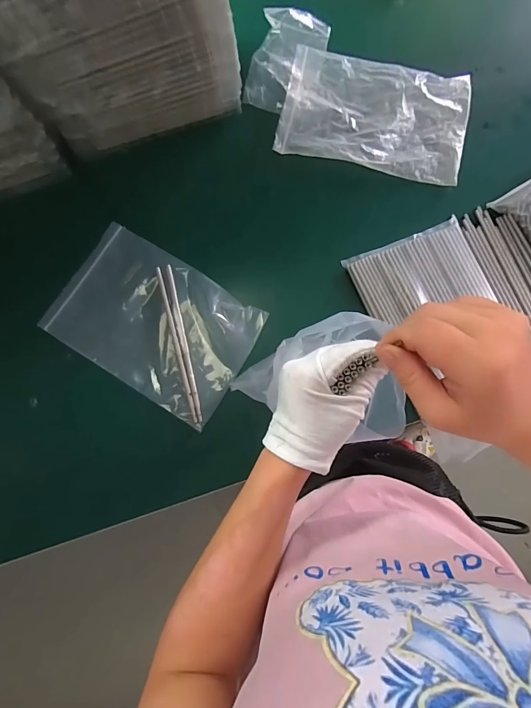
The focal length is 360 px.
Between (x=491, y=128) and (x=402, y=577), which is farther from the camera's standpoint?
(x=491, y=128)

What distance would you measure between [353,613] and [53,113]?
0.634m

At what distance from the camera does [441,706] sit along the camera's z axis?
154 millimetres

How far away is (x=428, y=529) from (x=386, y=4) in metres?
0.805

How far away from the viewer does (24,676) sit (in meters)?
1.146

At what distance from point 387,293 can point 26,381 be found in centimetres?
100.5

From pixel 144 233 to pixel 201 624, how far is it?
0.670 m

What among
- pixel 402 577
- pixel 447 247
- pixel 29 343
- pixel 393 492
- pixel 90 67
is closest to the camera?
pixel 402 577

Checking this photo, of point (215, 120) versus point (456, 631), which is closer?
point (456, 631)

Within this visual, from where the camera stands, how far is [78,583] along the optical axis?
1.280 metres

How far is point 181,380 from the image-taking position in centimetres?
52.3

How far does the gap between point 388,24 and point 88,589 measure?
5.904ft

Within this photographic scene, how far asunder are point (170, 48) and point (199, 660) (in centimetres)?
63.6

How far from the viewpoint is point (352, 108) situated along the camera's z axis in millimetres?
575

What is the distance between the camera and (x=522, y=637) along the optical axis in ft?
0.562

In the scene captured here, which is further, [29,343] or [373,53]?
[29,343]

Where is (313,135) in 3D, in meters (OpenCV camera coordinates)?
(0.076, -0.346, 0.567)

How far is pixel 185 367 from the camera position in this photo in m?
0.523

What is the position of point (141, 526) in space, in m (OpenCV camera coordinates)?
(-0.502, 0.695, 1.445)

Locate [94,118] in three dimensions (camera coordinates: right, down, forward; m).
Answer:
(-0.240, -0.331, 0.504)

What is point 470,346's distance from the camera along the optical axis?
0.628 feet

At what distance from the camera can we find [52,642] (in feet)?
3.968

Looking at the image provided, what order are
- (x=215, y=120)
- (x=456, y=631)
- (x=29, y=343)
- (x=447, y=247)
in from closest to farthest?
(x=456, y=631) → (x=447, y=247) → (x=215, y=120) → (x=29, y=343)
